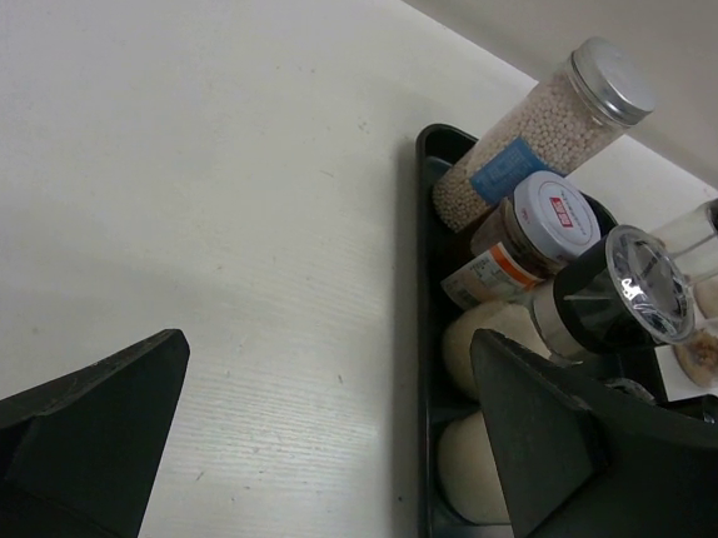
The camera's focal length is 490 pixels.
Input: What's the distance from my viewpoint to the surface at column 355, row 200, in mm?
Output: Approx. 351 mm
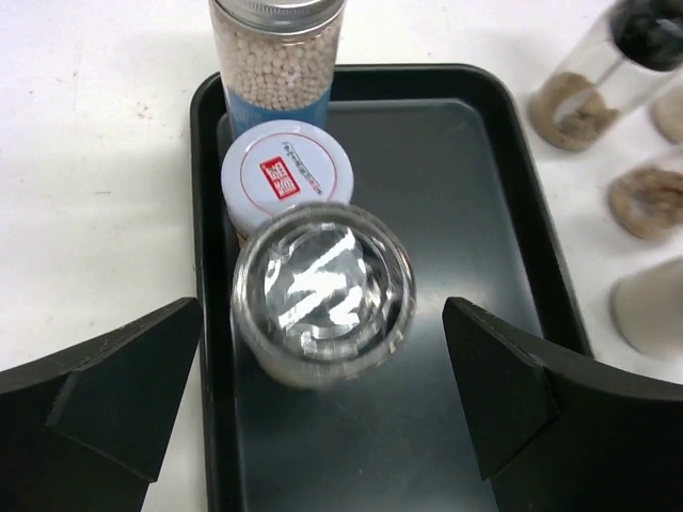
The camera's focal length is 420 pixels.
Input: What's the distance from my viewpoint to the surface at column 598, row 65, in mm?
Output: Approx. 277 mm
